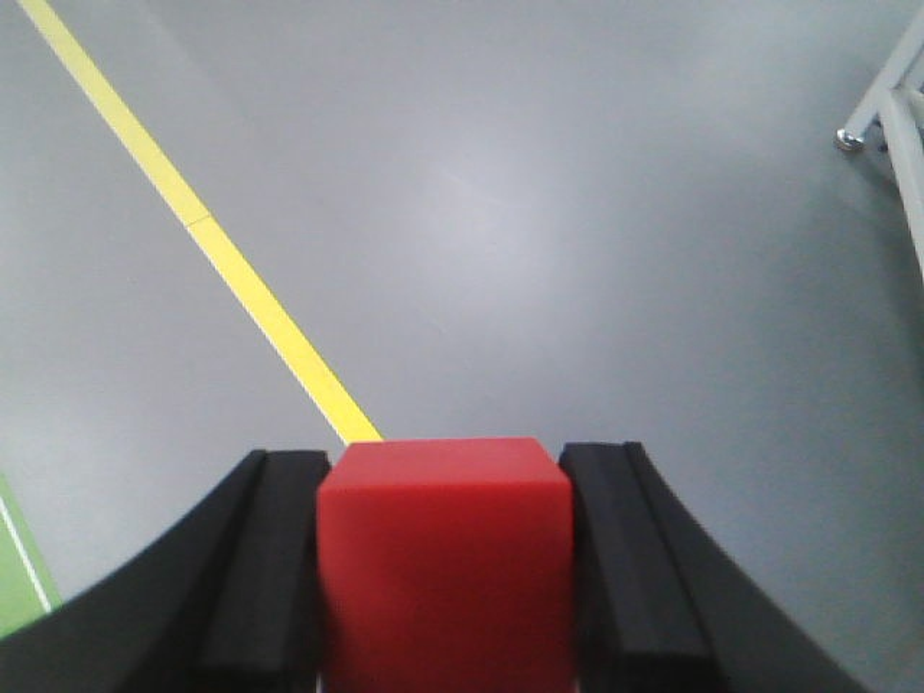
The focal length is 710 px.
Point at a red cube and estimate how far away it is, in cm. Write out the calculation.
Position in the image: (443, 534)
Endpoints: (319, 568), (572, 565)
Span in the image = √((572 − 319)² + (568 − 565)²) = 253 px
Real span ≈ 3.6 cm
Depth = focal length × real span ÷ span in the image = 710 × 3.6 ÷ 253 = 10.1 cm
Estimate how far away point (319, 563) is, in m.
0.10
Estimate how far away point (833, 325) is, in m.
1.35
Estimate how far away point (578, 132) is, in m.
1.58
